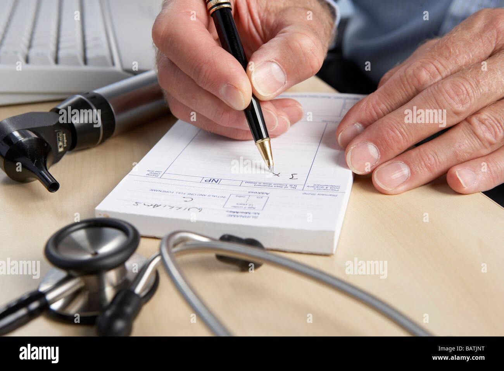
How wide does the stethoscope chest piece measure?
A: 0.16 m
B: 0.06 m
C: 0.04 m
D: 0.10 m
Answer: C: 0.04 m
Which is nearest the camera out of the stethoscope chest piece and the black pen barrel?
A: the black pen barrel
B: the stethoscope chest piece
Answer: B: the stethoscope chest piece
